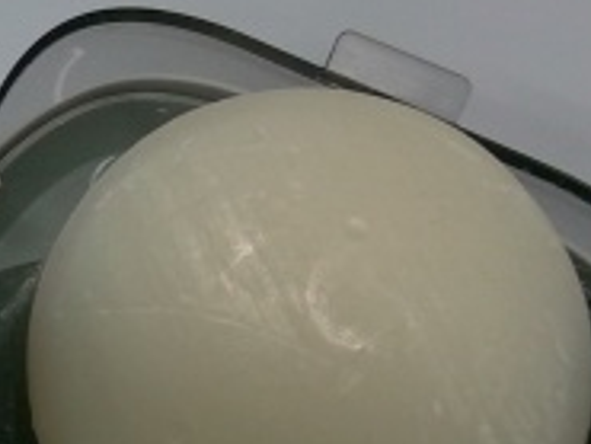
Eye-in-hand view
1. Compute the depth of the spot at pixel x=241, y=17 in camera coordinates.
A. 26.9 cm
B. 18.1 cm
B.
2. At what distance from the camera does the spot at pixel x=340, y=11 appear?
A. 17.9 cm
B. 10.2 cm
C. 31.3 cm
A.
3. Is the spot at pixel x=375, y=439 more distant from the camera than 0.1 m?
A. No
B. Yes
A.
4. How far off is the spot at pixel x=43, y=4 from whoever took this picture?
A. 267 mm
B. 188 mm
B.
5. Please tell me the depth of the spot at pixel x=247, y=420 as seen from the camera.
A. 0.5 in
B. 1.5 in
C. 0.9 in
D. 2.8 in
D.
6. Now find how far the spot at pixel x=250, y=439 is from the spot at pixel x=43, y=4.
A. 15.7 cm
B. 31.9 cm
A.
